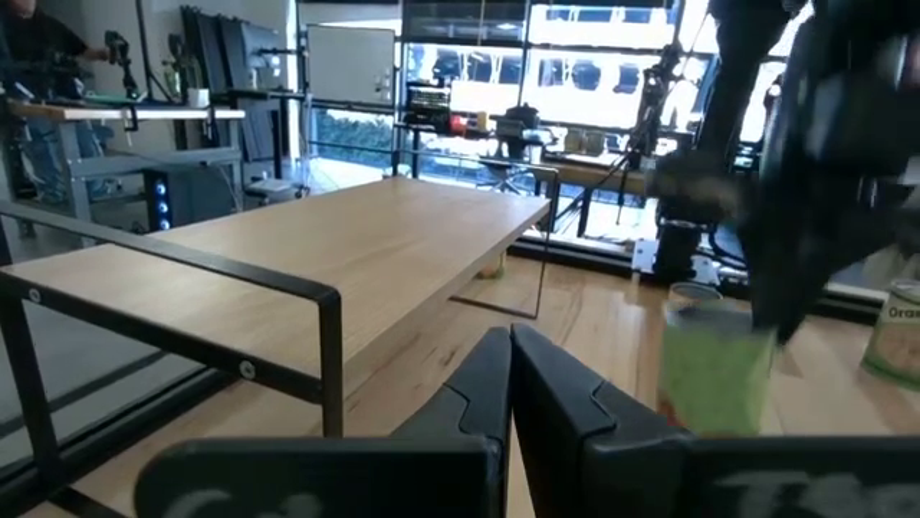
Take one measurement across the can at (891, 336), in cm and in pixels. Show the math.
Actual size ≈ 10.4 cm
Edge pixels: (891, 284), (891, 380)
Size in pixels = 380 − 284 = 96 px
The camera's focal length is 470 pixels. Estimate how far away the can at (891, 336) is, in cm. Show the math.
Distance from the camera = focal length × actual size / size in pixels = 470 × 10.4 / 96 = 50.9 cm
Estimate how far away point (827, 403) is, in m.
0.447
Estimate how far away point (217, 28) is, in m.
3.453
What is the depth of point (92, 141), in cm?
254.5
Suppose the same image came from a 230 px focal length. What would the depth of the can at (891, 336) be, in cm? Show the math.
Distance from the camera = focal length × actual size / size in pixels = 230 × 10.4 / 96 = 24.9 cm
